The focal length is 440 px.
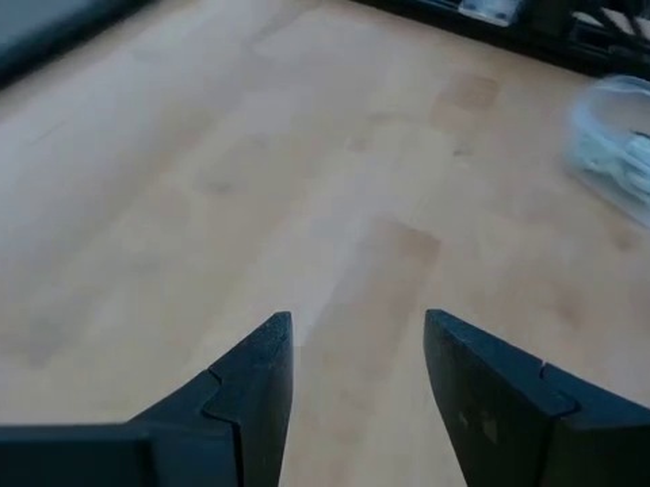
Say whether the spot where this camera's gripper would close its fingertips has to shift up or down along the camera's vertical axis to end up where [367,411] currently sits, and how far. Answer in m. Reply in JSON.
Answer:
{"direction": "down", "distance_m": 0.064}

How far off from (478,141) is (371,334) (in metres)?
0.206

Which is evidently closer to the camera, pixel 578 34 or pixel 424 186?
pixel 424 186

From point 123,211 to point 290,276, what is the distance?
0.384ft

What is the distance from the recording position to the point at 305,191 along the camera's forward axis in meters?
0.307

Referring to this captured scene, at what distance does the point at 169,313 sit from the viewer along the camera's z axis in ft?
0.785

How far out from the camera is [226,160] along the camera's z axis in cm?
31.8

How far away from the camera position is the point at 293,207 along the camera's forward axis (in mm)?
297

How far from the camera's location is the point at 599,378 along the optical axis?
0.244 meters

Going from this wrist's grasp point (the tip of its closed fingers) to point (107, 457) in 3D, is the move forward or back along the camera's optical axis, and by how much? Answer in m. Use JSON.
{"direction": "back", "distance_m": 0.075}

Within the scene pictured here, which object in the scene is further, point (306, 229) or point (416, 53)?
point (416, 53)

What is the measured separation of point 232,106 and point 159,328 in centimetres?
20.1

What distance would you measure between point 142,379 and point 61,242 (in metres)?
0.105

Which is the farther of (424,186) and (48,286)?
(424,186)

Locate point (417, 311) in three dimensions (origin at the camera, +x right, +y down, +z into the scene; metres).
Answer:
(0.054, 0.040, 0.257)

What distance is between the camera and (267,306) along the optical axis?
24.8 centimetres

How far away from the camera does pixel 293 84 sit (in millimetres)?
386

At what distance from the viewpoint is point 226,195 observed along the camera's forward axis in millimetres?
297

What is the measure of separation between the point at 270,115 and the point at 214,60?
9.4cm

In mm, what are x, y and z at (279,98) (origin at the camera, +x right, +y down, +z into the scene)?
(-39, -123, 372)

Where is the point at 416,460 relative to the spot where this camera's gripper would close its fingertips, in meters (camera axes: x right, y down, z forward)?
(0.036, 0.083, 0.097)

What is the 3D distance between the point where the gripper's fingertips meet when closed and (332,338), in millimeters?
135

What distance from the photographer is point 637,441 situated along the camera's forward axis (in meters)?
0.045

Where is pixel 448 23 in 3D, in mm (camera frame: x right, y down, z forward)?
(133, -237, 476)

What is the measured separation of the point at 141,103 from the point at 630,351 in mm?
381

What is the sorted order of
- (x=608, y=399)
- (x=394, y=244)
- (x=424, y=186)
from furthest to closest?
(x=424, y=186), (x=394, y=244), (x=608, y=399)

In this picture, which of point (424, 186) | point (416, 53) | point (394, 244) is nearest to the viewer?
point (394, 244)
